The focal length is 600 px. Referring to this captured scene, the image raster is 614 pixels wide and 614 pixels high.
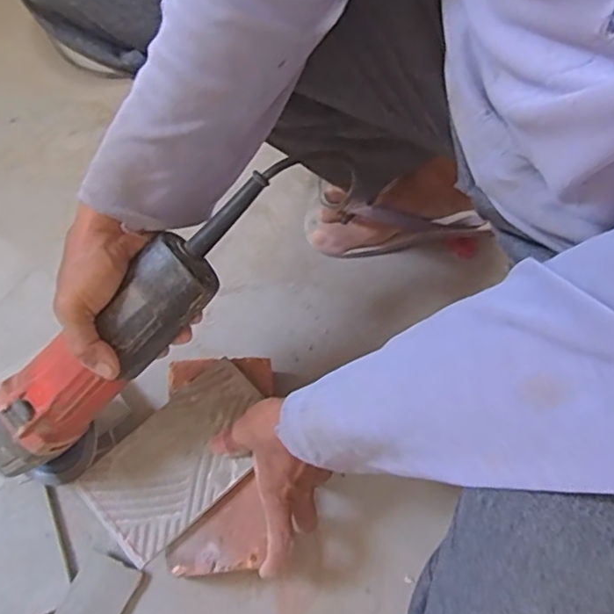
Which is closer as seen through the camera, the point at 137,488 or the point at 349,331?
the point at 137,488

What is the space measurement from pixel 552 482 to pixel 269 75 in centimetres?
28.2

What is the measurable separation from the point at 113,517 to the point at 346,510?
0.682ft

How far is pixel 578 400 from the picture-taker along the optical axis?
25.3 cm

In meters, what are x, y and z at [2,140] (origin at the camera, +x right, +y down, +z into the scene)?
(-0.353, -0.191, 0.700)

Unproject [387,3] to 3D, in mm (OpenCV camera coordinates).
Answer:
(53, -199, 410)

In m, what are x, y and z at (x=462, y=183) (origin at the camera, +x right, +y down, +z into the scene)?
(0.103, -0.082, 0.410)

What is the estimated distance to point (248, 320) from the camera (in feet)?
2.06

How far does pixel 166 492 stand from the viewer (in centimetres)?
49.9

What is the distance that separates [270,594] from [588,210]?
0.42 m

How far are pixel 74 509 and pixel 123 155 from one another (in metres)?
0.34

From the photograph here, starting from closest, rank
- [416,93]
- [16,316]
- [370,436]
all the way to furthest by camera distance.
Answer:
[370,436] < [416,93] < [16,316]

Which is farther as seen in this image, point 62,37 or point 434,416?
point 62,37

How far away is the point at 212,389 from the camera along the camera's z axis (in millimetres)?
536

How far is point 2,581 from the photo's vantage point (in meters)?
0.51

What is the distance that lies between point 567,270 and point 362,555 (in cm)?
37.0

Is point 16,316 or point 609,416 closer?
point 609,416

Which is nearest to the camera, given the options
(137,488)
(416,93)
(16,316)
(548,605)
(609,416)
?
(609,416)

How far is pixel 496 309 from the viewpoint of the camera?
29.8 cm

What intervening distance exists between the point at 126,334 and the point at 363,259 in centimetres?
31.5

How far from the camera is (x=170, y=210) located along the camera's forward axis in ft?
1.37

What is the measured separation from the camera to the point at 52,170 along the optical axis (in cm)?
69.2

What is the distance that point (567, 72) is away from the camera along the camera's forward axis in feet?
0.81
